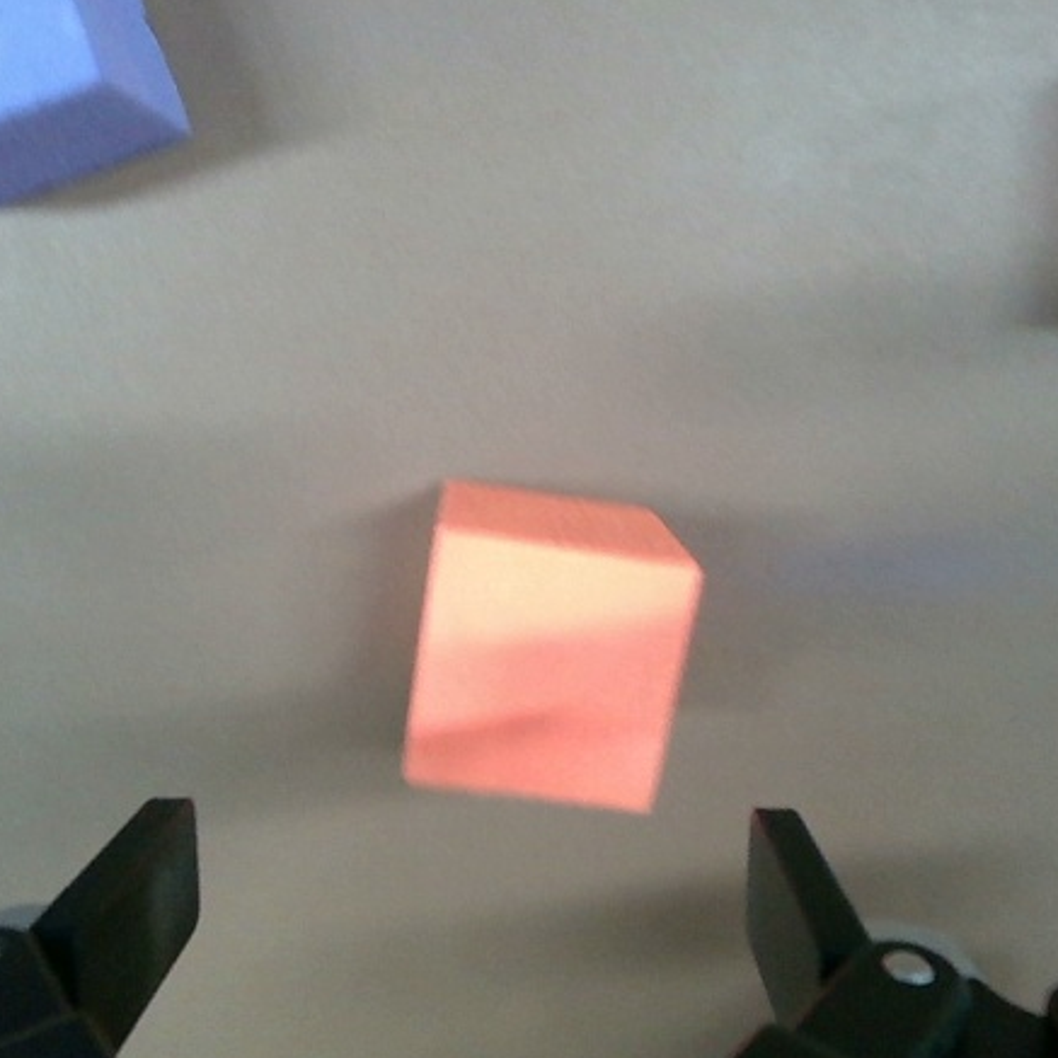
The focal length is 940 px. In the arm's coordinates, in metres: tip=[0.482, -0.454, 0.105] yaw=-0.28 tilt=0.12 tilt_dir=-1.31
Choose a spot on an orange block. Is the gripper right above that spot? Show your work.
Orange block: at (553, 676)
Going straight down, the gripper lands at: (474, 735)
Gap right in the picture ~ 0.018 m
Gap up in the picture ~ 0.013 m
Picture right, in the arm's axes = (cos(yaw), sin(yaw)) = (cos(-0.28), sin(-0.28)) = (0.961, -0.276)
Picture up, in the arm's axes = (-sin(yaw), cos(yaw)) = (0.276, 0.961)
Move = gap right * picture right + gap up * picture up = 0.018 * (0.961, -0.276) + 0.013 * (0.276, 0.961) = (0.021, 0.008) m
New position = tip + move = (0.482, -0.454) + (0.021, 0.008) = (0.503, -0.446) m
Length of the move = sqrt(0.021**2 + 0.008**2) = 0.022 m
Lined up (within 0.02 m)? 0.022 >= 0.02, so no
